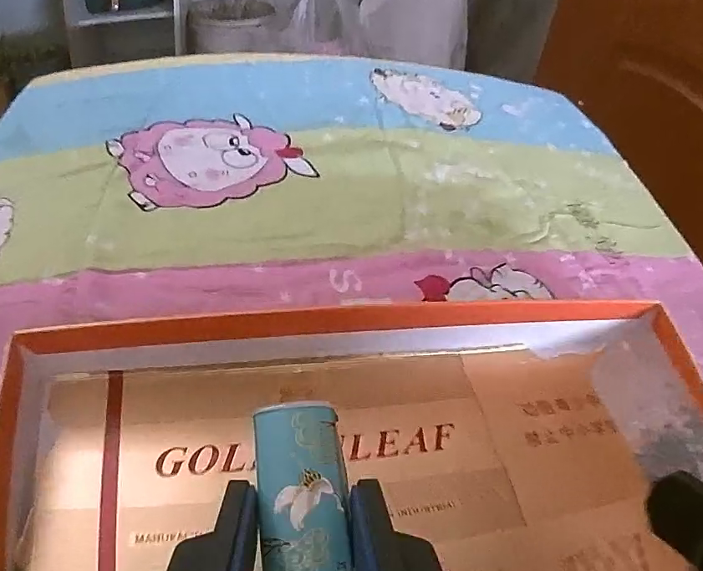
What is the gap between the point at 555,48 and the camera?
84.4 cm

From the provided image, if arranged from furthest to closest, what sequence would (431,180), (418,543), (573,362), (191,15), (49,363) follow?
(191,15), (431,180), (573,362), (49,363), (418,543)

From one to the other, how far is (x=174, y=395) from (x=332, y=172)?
0.577 ft

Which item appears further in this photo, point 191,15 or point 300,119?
point 191,15

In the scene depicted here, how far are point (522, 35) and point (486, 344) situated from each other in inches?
52.83

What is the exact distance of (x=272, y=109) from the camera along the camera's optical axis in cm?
35.9

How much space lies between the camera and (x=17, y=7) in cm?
126.8

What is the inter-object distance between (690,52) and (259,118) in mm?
609

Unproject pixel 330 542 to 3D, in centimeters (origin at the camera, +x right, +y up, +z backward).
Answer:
(-0.4, -5.7, -10.5)

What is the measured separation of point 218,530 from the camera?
0.091 metres

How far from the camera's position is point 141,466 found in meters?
0.168

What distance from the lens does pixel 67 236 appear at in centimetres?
24.6

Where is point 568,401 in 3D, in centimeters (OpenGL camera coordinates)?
(10.0, -5.0, -21.7)

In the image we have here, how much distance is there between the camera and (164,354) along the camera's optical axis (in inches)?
7.40

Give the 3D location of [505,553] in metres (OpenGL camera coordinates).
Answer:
(0.059, -0.096, -0.164)

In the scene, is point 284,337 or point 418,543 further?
point 284,337

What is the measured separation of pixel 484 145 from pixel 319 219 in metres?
0.168

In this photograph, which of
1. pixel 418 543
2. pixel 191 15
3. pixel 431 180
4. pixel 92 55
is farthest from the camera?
pixel 191 15

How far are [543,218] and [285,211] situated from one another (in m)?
0.167

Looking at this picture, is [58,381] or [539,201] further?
[539,201]

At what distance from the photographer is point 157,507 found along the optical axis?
0.158 m

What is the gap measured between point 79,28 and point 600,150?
1.458 meters

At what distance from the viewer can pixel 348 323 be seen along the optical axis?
199 mm
